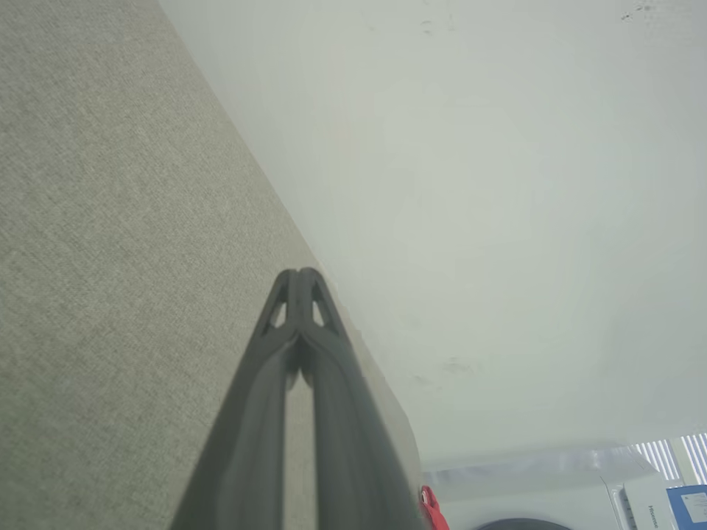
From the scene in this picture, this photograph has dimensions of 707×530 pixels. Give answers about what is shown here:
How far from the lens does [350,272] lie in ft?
2.461

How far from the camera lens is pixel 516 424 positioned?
107.7 cm

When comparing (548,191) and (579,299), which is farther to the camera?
(579,299)

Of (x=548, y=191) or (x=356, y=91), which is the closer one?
(x=356, y=91)

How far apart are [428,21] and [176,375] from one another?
1.750 feet

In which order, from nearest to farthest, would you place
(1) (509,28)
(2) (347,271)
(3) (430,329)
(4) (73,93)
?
1. (4) (73,93)
2. (1) (509,28)
3. (2) (347,271)
4. (3) (430,329)

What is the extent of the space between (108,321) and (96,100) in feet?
0.443

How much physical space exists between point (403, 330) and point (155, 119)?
710 millimetres

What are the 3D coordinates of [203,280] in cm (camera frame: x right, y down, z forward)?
(-10.3, 1.1, 23.8)

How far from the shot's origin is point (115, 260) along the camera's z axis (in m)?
0.178

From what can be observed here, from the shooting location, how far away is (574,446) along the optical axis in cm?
109.5

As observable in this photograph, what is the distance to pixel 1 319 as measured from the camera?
0.123m

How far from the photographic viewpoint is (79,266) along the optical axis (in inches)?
6.24

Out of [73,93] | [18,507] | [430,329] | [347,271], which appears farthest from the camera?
[430,329]

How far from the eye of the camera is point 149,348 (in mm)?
184

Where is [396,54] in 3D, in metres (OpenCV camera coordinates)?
(0.062, -0.303, 0.511)

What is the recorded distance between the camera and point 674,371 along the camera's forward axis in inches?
35.39

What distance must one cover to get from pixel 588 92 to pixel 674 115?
0.484ft

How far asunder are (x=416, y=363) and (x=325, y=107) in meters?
0.648

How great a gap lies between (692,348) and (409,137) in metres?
0.819

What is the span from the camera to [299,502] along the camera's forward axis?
0.269 metres

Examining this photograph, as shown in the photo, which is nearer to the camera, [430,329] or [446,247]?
[446,247]

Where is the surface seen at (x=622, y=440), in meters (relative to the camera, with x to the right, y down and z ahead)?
(0.749, 0.490, 1.059)
